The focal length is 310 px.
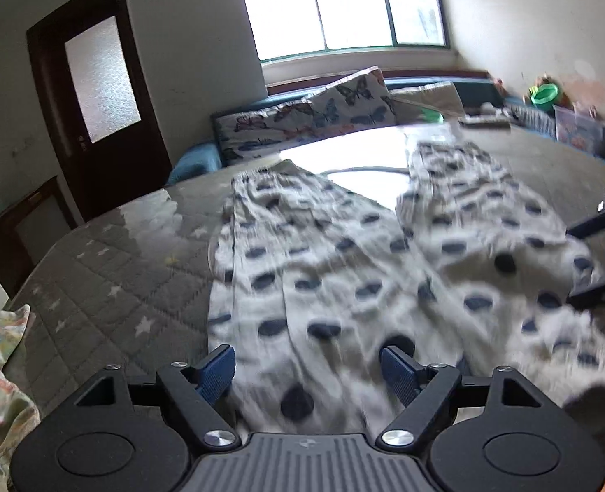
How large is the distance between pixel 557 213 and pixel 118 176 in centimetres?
264.9

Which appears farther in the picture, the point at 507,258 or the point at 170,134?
the point at 170,134

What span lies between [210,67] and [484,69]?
2429mm

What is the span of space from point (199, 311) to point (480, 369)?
23.3cm

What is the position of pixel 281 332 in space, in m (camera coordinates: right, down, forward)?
(-0.014, 0.056, 0.193)

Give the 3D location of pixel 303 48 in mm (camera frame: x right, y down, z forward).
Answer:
(-7, -1843, 2414)

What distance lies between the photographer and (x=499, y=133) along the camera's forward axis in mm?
616

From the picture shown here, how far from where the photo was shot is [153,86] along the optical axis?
1.744 meters

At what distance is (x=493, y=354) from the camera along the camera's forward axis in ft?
0.464

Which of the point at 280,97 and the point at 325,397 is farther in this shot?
the point at 280,97

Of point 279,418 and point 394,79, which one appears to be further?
point 394,79

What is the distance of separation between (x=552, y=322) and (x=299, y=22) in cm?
302.4

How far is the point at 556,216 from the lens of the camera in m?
0.244

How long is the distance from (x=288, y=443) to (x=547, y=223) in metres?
0.319

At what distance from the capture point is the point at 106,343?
249 millimetres

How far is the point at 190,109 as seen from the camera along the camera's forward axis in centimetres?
189.5

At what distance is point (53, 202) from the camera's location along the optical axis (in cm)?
187.2

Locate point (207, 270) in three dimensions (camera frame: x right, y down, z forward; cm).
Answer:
(-10.5, 2.6, 32.4)

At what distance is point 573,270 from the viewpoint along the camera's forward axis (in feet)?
0.563

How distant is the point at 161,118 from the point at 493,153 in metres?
2.071

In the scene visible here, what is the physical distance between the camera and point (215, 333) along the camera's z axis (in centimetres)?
20.6

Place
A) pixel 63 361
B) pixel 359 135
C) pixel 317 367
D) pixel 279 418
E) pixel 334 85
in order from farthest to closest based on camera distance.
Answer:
1. pixel 334 85
2. pixel 359 135
3. pixel 63 361
4. pixel 317 367
5. pixel 279 418

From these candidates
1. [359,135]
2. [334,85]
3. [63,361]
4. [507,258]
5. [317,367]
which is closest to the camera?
[317,367]
